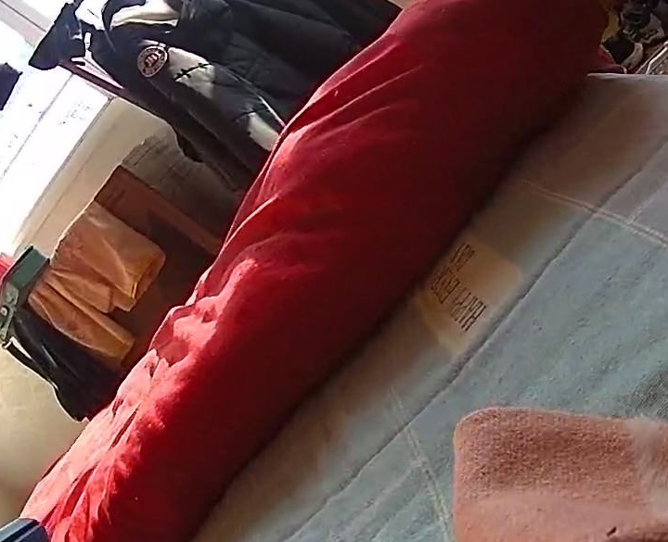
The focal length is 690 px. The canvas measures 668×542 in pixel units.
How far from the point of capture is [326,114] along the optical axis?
67.7 cm

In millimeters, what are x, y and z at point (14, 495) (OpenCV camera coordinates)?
(-1324, 905, 2538)

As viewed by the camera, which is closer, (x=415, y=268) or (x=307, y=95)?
(x=415, y=268)

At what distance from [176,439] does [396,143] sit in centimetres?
32.1

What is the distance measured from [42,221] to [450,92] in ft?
6.684

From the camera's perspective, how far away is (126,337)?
1763 millimetres

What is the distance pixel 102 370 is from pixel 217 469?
1306mm

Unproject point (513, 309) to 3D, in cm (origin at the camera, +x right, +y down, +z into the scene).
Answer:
(11.0, 2.2, 41.6)

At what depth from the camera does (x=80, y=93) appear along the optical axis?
7.324 feet

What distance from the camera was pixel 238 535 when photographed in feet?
1.687

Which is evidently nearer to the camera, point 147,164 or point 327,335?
point 327,335

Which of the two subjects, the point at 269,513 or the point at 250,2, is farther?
the point at 250,2

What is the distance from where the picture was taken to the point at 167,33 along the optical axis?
54.15 inches

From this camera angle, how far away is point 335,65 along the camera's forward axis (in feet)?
5.595

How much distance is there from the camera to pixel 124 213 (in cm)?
173.6

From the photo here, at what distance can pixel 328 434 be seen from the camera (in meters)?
0.511

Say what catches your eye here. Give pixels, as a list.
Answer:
- bright window (78, 123)

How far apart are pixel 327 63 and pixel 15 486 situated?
208.3 cm
